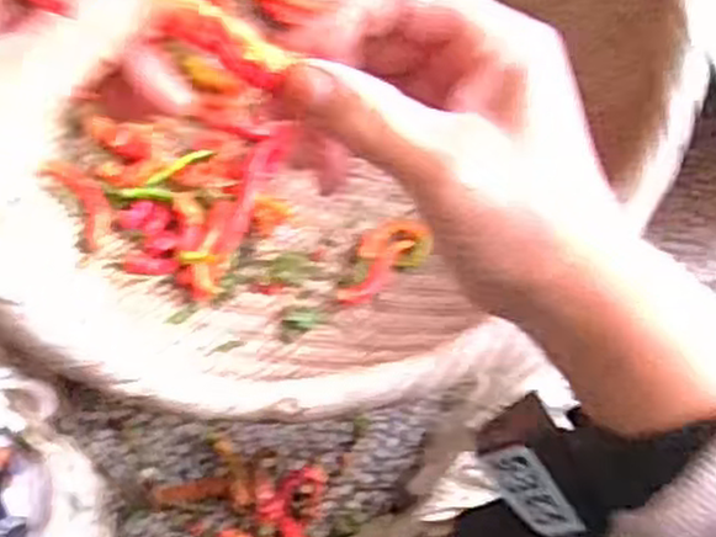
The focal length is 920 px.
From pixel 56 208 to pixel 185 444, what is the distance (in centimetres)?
18.9

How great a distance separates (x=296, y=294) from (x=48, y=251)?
0.165 m

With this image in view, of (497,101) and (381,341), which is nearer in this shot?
(497,101)

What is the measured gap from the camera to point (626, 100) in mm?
593

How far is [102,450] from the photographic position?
0.644m

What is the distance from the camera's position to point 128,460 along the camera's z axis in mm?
647

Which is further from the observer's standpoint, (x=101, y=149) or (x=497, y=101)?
(x=101, y=149)

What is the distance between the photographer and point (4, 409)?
519mm

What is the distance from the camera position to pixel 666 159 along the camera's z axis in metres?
0.559

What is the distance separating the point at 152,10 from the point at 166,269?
37.2 cm

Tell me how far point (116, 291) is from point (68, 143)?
0.365 feet

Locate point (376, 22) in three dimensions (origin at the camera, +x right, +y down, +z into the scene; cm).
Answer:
(0.5, -7.3, 26.7)

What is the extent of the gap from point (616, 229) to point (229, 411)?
306 millimetres

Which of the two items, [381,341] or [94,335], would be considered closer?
[94,335]

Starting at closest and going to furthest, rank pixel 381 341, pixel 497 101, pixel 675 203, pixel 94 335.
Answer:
pixel 497 101, pixel 94 335, pixel 381 341, pixel 675 203

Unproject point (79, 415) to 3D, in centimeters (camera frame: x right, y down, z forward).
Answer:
(-19.4, 10.2, 63.8)

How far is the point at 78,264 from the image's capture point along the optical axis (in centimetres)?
58.4

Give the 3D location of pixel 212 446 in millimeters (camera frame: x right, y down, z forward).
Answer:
(-104, 126, 654)

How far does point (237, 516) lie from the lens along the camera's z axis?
2.137 feet

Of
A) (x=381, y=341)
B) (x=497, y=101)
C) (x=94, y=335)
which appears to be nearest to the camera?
(x=497, y=101)

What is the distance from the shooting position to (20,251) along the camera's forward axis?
55.5 centimetres

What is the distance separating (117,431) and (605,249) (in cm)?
45.7

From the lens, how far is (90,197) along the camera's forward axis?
0.598 meters
